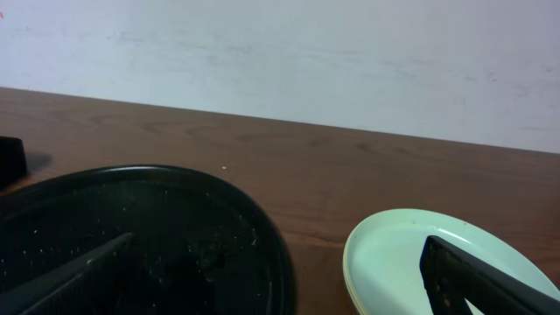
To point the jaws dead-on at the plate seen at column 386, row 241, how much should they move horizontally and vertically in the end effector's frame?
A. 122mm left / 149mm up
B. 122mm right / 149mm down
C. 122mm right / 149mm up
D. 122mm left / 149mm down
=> B
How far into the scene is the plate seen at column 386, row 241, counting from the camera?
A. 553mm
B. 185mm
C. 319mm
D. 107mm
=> C
